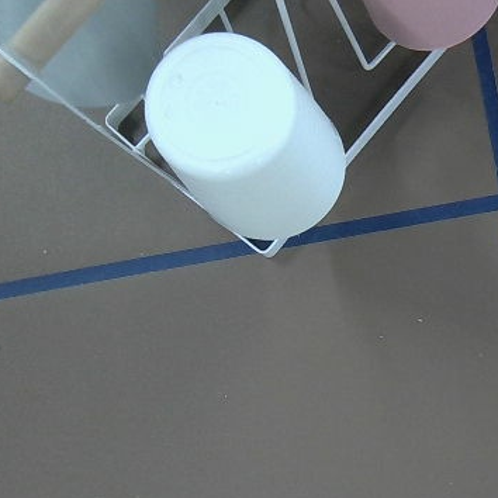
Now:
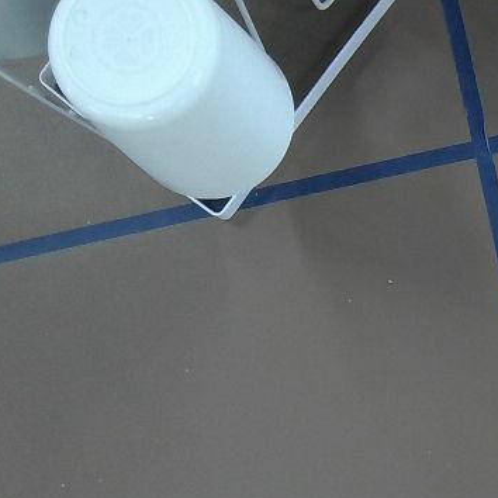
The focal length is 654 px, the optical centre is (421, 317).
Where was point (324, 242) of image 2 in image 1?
[359, 281]
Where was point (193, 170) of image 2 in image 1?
[257, 216]
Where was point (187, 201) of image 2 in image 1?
[235, 239]
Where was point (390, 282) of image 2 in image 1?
[419, 321]
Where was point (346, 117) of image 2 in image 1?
[385, 167]
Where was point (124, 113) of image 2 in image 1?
[209, 166]
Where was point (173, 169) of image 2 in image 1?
[240, 214]
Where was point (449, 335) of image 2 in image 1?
[473, 373]
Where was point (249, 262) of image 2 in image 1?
[289, 297]
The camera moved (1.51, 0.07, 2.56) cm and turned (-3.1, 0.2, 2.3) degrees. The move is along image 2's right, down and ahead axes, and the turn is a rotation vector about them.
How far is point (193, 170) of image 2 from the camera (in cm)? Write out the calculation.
Match in image 1: (257, 216)
Lens distortion: small
Corrected for the turn = (257, 216) rotated by (3.1, -0.2, -2.3) degrees = (248, 186)
Disparity in x = 248 - 193 = 55 px
Pixels from centre = 248 - 421 = -173 px
Depth = (focal length * move right - pixels from centre * move ahead) / disparity = (654 * 1.51 - (-173) * 2.56) / 55 = (987.54 - (-442.88)) / 55 = 1430.42 / 55 = 26.0 cm
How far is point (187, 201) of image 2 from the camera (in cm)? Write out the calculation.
Match in image 1: (235, 239)
Lens distortion: small
Corrected for the turn = (235, 239) rotated by (3.1, -0.2, -2.3) degrees = (227, 210)
Disparity in x = 227 - 187 = 40 px
Pixels from centre = 227 - 421 = -194 px
Depth = (focal length * move right - pixels from centre * move ahead) / disparity = (654 * 1.51 - (-194) * 2.56) / 40 = (987.54 - (-496.64)) / 40 = 1484.18 / 40 = 37.1 cm
